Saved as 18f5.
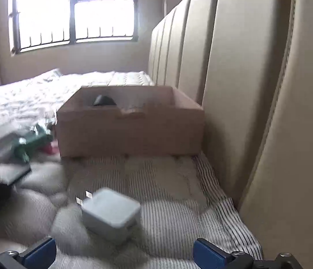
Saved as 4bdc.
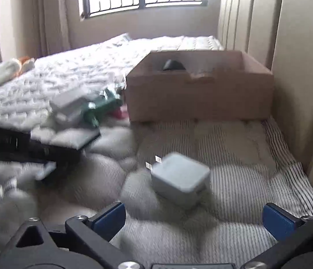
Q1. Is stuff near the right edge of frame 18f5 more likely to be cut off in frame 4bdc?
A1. Yes

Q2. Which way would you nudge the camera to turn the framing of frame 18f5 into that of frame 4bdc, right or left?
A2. Left

